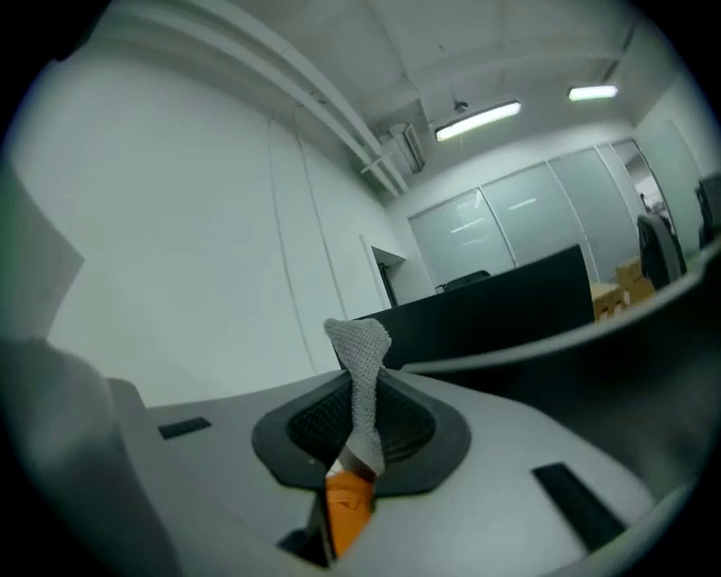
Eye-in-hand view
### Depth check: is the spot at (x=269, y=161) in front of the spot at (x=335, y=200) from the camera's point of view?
Yes.

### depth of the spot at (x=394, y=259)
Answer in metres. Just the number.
2.41

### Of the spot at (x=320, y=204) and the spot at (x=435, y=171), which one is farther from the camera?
spot at (x=435, y=171)

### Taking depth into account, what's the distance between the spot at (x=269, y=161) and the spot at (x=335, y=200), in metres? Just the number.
0.62

